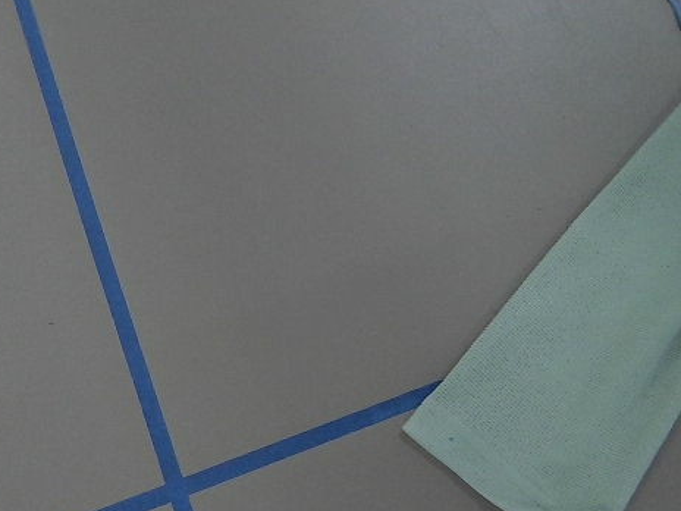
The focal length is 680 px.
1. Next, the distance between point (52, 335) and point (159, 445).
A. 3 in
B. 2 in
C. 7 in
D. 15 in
A
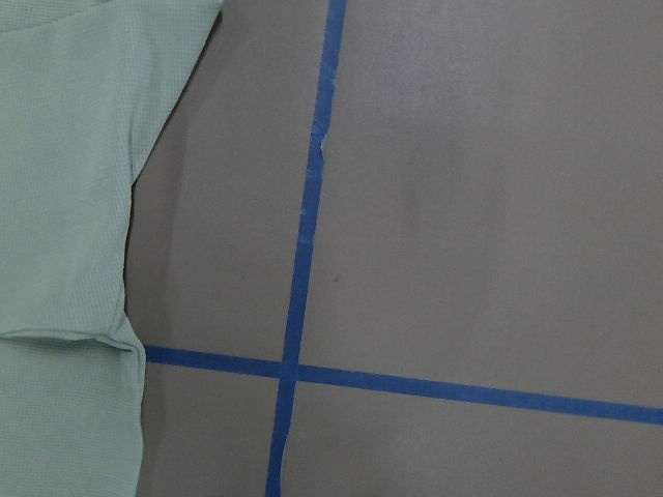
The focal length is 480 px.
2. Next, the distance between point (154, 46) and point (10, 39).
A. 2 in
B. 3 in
B
